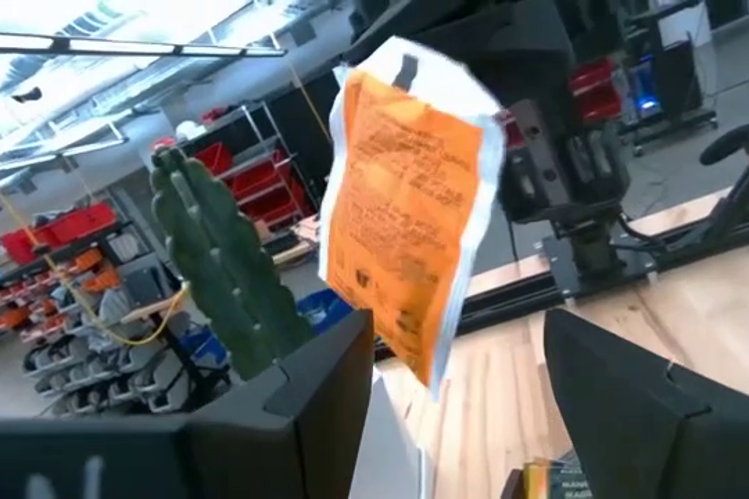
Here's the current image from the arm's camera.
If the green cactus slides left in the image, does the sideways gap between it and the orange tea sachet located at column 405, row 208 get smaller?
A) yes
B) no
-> B
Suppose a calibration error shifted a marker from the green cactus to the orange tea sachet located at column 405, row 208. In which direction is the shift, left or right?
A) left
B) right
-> B
